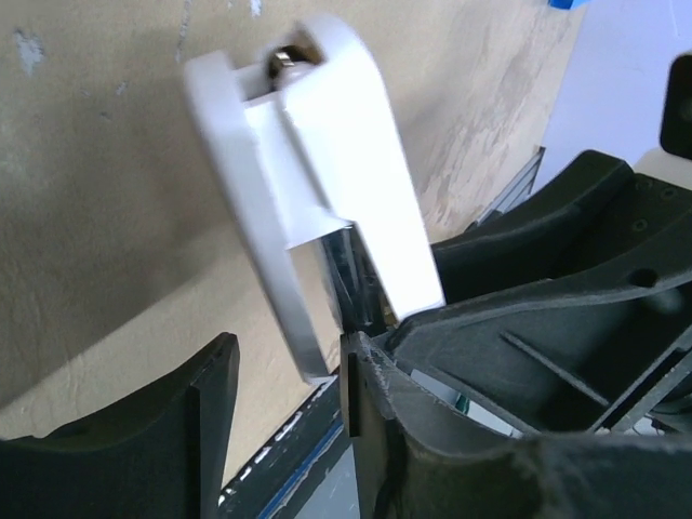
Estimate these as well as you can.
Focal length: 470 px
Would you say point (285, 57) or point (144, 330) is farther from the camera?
Point (144, 330).

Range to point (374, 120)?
3.7 inches.

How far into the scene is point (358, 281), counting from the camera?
5.2 inches.

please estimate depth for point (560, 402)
6.6 inches.

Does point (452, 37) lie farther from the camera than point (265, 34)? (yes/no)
Yes.

